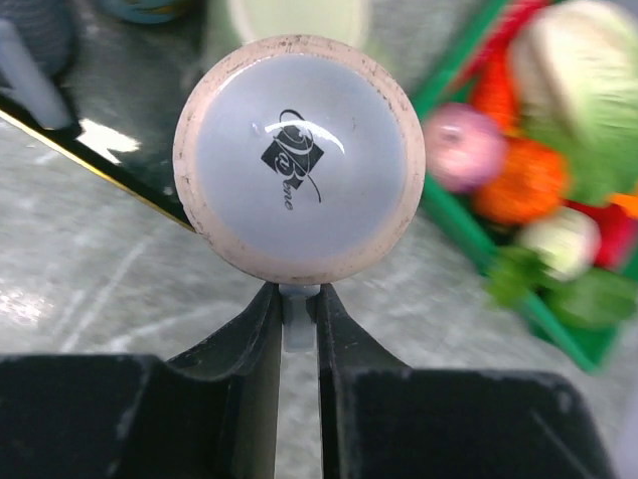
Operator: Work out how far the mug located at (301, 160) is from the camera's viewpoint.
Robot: Around 10.4 cm.
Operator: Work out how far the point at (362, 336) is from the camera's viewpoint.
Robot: Around 9.2 cm.
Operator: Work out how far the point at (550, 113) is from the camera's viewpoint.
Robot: Around 33.0 cm.
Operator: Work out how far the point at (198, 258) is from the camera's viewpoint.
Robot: Around 28.9 cm.
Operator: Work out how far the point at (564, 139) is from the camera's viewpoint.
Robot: Around 33.7 cm.
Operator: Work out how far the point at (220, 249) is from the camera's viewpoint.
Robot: Around 10.4 cm.
